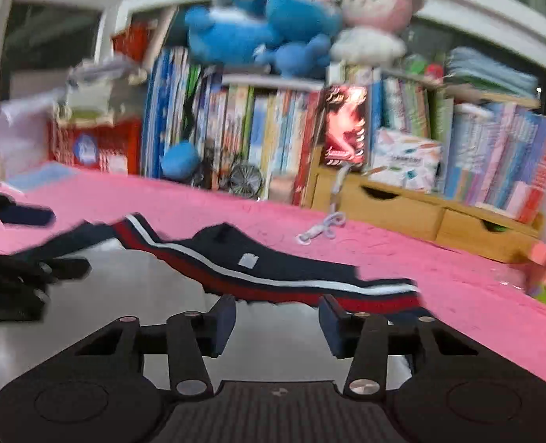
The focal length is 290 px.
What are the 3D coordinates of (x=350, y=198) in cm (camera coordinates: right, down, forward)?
(13.4, -4.0, 49.9)

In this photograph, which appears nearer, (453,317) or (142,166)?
(453,317)

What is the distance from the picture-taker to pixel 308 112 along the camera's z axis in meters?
0.505

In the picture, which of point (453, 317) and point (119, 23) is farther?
point (119, 23)

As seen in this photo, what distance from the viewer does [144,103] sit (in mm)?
557

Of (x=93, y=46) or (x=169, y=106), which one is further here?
(x=93, y=46)

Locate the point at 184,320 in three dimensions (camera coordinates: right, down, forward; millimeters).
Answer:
(-28, 31, 87)

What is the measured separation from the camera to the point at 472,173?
447 mm

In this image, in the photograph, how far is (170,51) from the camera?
50.7cm

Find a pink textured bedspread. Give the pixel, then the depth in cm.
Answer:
[450, 275], 37.4 cm

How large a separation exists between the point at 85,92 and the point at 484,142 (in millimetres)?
828

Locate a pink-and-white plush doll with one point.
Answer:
(376, 20)

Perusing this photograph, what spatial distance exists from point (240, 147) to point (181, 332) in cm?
53.2

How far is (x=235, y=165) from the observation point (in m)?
0.585

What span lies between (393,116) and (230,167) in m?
0.335

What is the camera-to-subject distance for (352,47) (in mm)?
487

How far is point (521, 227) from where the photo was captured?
41.8 centimetres

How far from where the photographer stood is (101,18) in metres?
0.668

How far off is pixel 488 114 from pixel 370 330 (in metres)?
0.537
